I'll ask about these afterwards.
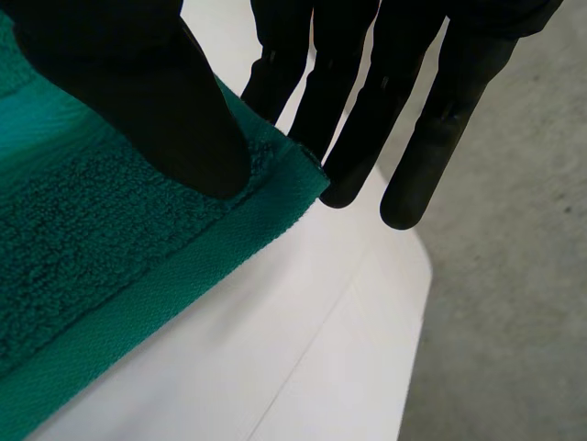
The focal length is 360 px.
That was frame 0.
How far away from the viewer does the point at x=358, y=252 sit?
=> about 41.4 centimetres
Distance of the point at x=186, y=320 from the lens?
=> about 21.0 centimetres
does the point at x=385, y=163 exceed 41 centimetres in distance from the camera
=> yes
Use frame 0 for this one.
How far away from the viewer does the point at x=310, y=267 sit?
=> about 32.6 centimetres
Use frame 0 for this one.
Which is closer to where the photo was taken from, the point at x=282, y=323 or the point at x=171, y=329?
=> the point at x=171, y=329
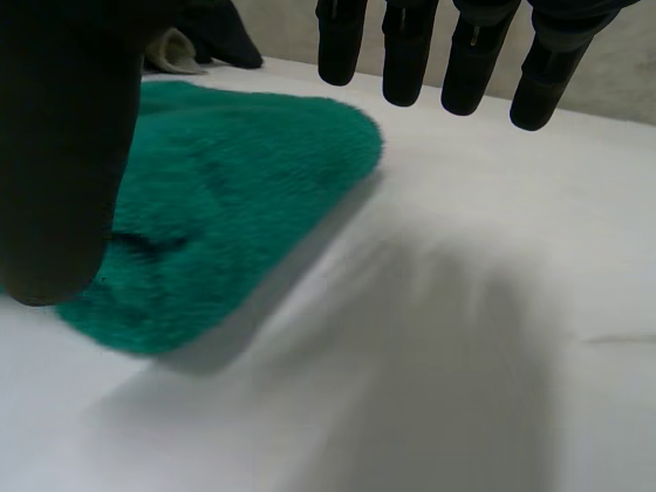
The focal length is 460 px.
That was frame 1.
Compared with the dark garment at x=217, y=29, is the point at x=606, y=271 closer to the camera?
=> yes
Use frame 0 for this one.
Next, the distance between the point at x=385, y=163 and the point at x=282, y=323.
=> about 41.3 centimetres
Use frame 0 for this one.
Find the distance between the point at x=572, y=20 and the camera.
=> about 44.6 centimetres
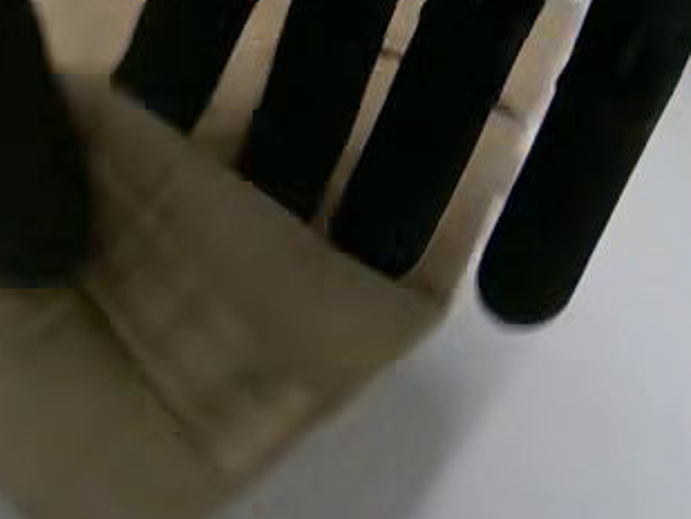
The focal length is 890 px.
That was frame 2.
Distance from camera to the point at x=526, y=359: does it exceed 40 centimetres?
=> no
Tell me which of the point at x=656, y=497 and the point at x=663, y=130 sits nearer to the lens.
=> the point at x=656, y=497
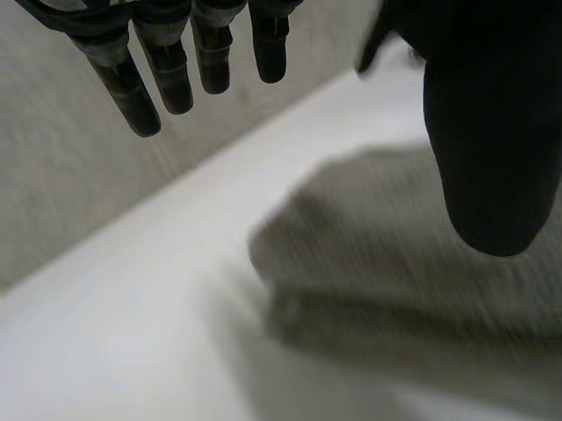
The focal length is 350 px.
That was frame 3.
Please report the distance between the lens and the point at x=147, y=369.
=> about 25.8 centimetres
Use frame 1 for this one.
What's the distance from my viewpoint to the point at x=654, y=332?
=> about 17.9 centimetres
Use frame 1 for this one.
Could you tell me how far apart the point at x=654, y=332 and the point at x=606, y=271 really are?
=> about 4.6 centimetres
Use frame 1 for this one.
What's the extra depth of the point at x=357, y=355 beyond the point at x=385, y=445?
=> about 3.0 centimetres
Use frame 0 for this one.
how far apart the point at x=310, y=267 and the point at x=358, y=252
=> about 10.6 centimetres
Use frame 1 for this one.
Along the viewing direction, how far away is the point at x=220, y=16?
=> about 59.0 centimetres
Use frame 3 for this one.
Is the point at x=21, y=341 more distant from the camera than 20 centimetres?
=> yes
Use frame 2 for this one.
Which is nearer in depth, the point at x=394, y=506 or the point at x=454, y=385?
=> the point at x=394, y=506
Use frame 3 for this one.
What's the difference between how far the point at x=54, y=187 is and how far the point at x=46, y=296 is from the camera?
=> about 10.6 centimetres
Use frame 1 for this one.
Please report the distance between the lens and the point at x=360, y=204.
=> about 26.4 centimetres
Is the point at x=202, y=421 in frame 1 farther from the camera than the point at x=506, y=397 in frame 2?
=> no
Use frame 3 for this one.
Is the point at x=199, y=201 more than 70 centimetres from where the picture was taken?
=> no
